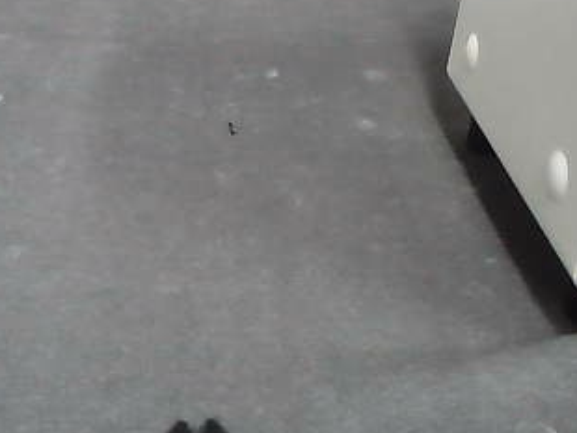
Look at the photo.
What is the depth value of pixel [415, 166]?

That's 44.9 centimetres.

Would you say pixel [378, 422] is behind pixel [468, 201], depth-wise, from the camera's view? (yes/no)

no

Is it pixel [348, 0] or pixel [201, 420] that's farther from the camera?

Pixel [348, 0] is the more distant one.

